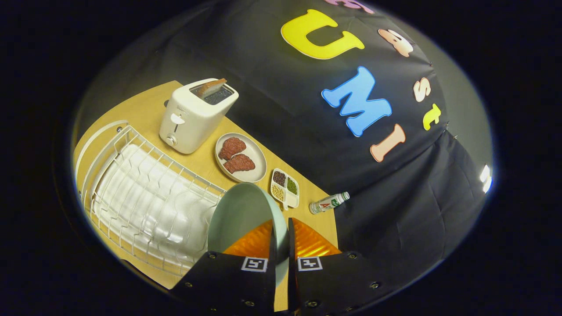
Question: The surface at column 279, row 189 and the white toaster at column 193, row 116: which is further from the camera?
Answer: the surface at column 279, row 189

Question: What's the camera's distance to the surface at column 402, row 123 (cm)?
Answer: 65.8cm

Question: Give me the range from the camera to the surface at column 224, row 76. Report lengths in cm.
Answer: 48.4cm

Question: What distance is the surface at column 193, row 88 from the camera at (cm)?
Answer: 25.3cm

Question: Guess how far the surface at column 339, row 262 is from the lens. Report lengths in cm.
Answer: 5.9cm

